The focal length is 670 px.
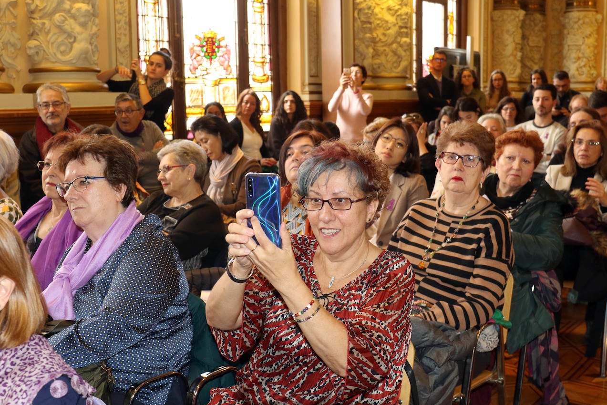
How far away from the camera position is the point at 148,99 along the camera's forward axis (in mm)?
5803

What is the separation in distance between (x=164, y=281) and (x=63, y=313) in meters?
0.40

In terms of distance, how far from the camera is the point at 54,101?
4.64m

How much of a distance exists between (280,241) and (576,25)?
12.6 meters

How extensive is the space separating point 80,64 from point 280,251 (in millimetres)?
4474

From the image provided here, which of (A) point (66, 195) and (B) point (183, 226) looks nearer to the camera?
(A) point (66, 195)

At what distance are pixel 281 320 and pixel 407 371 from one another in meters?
0.44

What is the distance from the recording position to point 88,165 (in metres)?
2.33

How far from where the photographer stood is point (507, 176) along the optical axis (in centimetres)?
332

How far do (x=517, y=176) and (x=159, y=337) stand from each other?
1.96 metres

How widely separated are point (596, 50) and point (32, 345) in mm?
13483

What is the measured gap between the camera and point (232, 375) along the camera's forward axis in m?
2.27

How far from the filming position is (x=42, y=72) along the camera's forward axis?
541 cm

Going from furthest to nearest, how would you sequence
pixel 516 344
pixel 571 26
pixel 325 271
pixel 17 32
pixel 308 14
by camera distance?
pixel 571 26 → pixel 308 14 → pixel 17 32 → pixel 516 344 → pixel 325 271

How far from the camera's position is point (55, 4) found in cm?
535

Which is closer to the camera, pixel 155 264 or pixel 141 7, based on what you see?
pixel 155 264

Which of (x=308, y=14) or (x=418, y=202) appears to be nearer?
(x=418, y=202)

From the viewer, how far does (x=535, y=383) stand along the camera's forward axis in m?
3.33

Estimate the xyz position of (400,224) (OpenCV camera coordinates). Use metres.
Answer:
(0.43, 0.10, 2.97)

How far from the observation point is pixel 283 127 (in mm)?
6757

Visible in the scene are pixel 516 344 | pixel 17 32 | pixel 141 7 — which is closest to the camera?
pixel 516 344

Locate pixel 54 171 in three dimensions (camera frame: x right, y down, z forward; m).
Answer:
(-1.15, -0.14, 3.09)

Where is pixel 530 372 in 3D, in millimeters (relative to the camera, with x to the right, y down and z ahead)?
(1120, 840, 3295)
